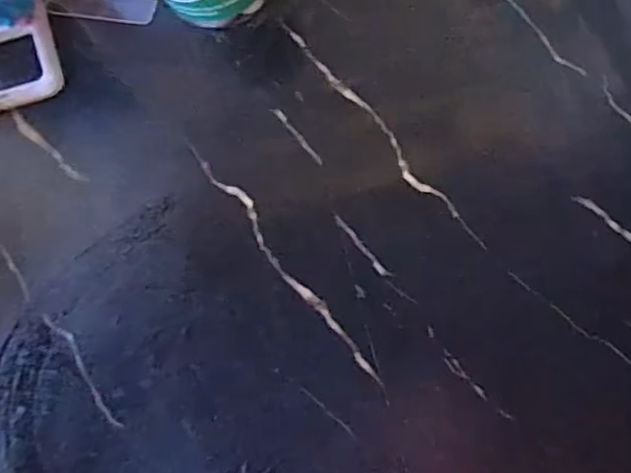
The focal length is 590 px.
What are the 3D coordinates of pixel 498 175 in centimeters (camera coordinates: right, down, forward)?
(13.6, -4.5, 41.9)

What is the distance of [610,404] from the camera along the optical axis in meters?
0.38

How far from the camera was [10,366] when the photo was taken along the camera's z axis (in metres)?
0.47

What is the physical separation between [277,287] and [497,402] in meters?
0.17

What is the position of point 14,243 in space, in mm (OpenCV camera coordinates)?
(-211, 1, 478)

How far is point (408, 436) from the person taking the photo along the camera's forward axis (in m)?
0.41

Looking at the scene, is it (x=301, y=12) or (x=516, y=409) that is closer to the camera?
(x=516, y=409)

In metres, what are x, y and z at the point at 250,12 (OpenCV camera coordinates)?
(-0.051, -0.179, 0.466)

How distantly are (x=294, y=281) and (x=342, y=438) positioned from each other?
0.11 meters

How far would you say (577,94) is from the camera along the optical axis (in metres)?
0.41

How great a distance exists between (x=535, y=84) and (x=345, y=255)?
195mm

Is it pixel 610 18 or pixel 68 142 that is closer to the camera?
pixel 610 18

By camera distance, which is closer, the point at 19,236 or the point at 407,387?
the point at 407,387

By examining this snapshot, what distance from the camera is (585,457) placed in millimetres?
381

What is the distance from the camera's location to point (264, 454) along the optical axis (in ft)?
1.39

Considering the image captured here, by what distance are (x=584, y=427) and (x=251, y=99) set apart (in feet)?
1.09

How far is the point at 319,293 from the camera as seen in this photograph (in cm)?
43.2

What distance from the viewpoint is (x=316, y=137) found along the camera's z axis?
0.45 meters

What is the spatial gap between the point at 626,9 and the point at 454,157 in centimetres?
18.6

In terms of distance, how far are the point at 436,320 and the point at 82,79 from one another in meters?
0.33

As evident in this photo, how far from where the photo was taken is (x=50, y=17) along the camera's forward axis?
501 millimetres
